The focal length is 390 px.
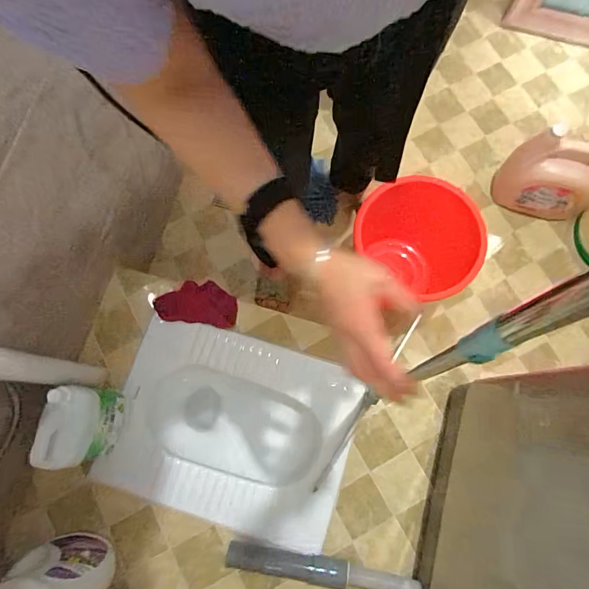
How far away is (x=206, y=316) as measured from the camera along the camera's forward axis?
0.941m

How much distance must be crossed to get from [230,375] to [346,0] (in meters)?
0.795

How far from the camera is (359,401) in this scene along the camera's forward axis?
34.28 inches

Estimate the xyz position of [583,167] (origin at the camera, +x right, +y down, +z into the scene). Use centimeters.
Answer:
(73.8, -32.1, 103.6)

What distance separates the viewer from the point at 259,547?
794 millimetres

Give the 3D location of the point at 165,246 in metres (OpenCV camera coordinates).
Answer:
(-0.372, -0.134, 1.128)

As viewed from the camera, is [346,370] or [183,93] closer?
[183,93]

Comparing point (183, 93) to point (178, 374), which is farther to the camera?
point (178, 374)

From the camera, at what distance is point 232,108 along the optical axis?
0.377m

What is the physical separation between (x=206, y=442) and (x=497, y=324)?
0.875 metres

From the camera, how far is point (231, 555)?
0.790 meters

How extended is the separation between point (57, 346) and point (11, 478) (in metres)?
0.259

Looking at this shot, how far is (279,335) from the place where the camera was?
94.3 cm

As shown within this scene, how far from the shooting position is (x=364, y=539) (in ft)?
2.610

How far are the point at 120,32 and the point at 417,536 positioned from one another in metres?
0.940

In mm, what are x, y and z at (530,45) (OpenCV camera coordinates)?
(754, -791, 1318)

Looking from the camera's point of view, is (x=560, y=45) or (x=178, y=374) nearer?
(x=178, y=374)

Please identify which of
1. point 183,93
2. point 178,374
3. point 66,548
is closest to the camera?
point 183,93

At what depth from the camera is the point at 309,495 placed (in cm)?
82.7

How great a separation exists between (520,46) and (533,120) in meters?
0.260

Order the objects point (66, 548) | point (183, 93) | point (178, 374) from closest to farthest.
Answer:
point (183, 93) < point (66, 548) < point (178, 374)

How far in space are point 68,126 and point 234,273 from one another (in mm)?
546

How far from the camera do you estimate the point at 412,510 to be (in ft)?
2.658
